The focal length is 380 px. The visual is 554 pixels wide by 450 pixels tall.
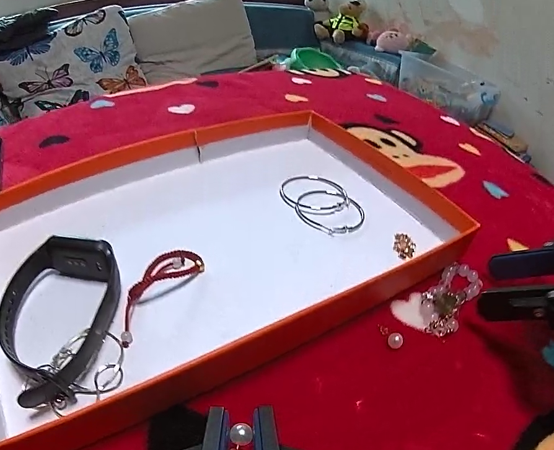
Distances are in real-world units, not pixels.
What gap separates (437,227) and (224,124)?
0.182m

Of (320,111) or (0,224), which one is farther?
(320,111)

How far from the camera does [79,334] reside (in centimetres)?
16.6

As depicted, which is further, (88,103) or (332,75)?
(332,75)

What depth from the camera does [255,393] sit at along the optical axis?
0.504ft

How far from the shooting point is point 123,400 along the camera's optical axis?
11.8 centimetres

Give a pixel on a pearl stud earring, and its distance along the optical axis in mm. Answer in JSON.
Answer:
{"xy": [242, 434], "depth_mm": 117}

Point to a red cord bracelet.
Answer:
(157, 276)

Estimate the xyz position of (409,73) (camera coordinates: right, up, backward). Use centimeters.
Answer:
(62.4, 74.9, -165.0)

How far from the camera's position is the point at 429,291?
0.217 m

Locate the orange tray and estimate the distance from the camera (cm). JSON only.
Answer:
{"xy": [219, 358], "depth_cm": 13.8}

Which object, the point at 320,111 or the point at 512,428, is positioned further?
the point at 320,111

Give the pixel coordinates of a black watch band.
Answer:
(58,289)

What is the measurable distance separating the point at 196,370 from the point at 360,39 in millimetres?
2204

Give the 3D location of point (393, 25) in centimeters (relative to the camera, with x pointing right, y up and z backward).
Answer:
(65.5, 115.4, -187.3)

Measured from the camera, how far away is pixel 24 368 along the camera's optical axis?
13.2cm

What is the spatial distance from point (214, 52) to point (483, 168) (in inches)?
61.67

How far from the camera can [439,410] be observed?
0.155m

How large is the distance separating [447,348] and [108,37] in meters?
1.682

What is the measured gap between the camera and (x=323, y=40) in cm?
204.0

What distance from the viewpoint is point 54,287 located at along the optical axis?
18.8 cm
